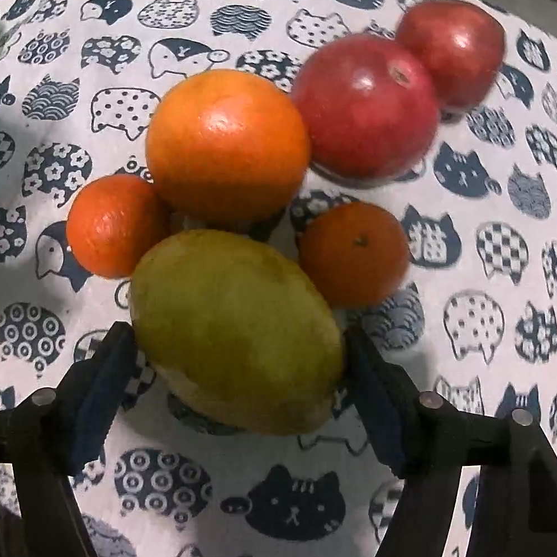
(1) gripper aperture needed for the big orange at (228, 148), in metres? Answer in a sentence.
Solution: The big orange at (228, 148) measures 0.061 metres across.
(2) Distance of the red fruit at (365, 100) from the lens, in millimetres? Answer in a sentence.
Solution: The red fruit at (365, 100) sits 116 millimetres from the camera.
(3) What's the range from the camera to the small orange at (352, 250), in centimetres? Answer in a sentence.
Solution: Measured from the camera, the small orange at (352, 250) is 11.7 centimetres away.
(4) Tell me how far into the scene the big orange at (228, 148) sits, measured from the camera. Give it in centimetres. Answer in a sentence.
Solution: Relative to the camera, the big orange at (228, 148) sits at a depth of 11.3 centimetres.
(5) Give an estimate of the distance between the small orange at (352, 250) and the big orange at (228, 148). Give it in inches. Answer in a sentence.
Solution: From the small orange at (352, 250) to the big orange at (228, 148) it is 2.2 inches.
